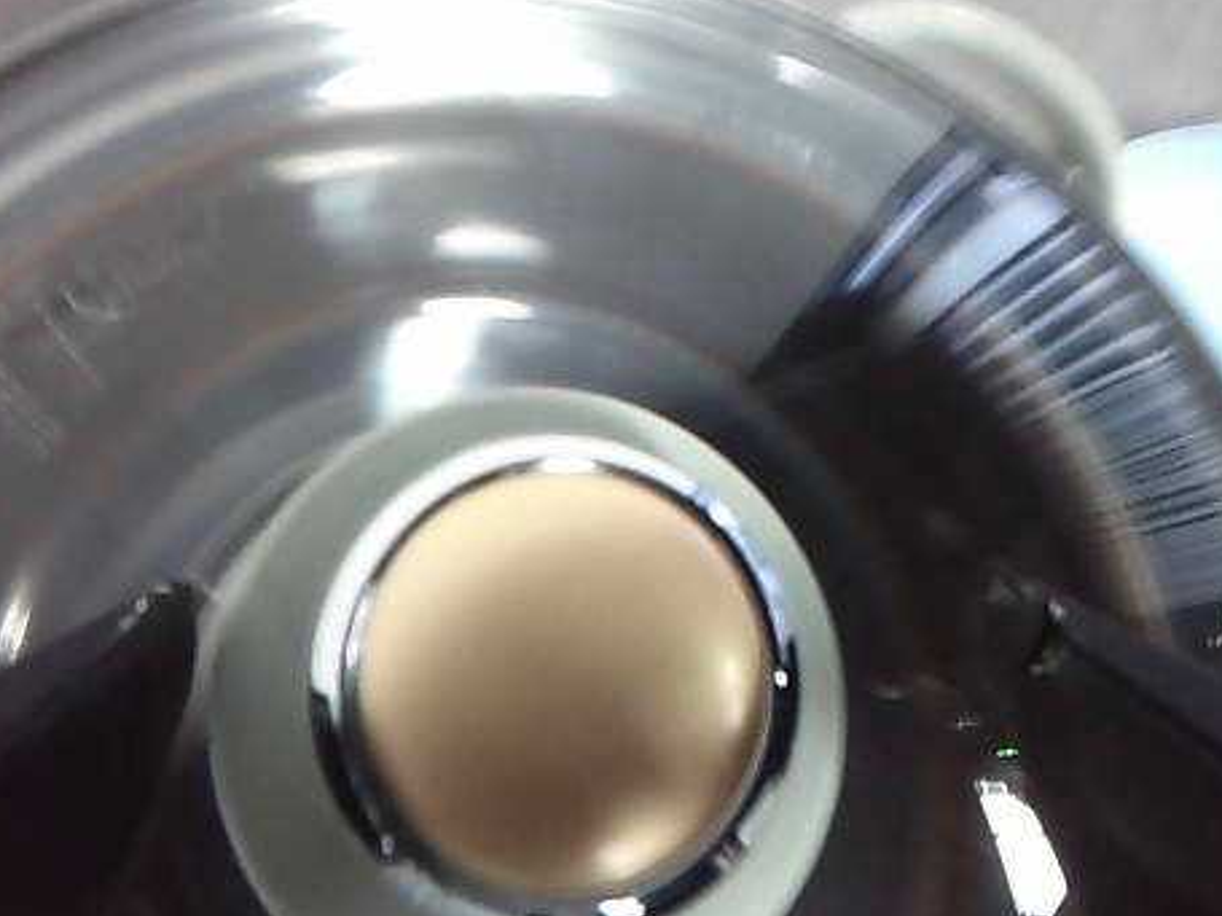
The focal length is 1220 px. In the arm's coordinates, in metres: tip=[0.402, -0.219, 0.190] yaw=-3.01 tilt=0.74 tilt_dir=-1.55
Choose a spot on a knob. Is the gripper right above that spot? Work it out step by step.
Knob: pixel (557, 662)
Spot straight below the gripper: (588, 615)
Gap right in the image ~ -0.005 m
Gap up in the image ~ -0.007 m
Image right, in the arm's axes = (cos(yaw), sin(yaw)) = (cos(-3.01), sin(-3.01)) = (-0.991, -0.131)
Image up, in the arm's axes = (-sin(yaw), cos(yaw)) = (0.131, -0.991)
Move = gap right * image right + gap up * image up = -0.005 * (-0.991, -0.131) + (-0.007) * (0.131, -0.991) = (0.004, 0.008) m
Goal = tip + move = (0.402, -0.219) + (0.004, 0.008) = (0.406, -0.211) m
Distance to move = sqrt(0.004**2 + 0.008**2) = 0.009 m
Lined up (within 0.02 m)? 0.009 < 0.02, so yes
